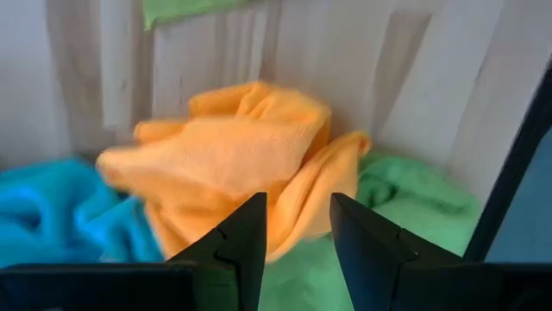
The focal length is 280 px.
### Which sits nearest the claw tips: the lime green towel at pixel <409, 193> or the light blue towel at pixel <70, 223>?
the lime green towel

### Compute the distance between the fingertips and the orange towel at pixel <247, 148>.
3.4 in

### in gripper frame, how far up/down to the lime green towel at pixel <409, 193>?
down 2.1 in

